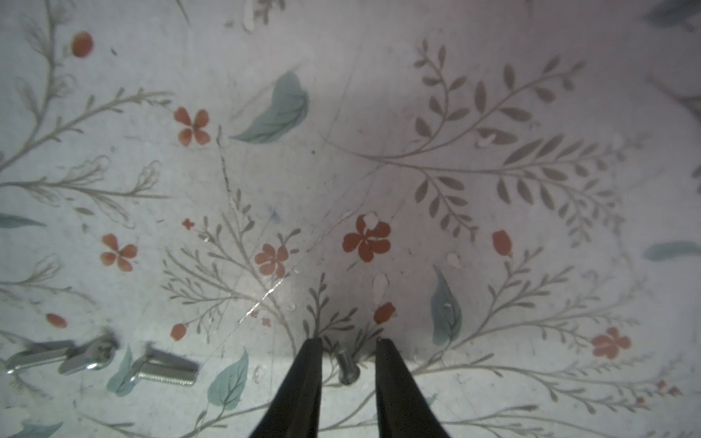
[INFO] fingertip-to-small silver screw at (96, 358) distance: 9.9 cm
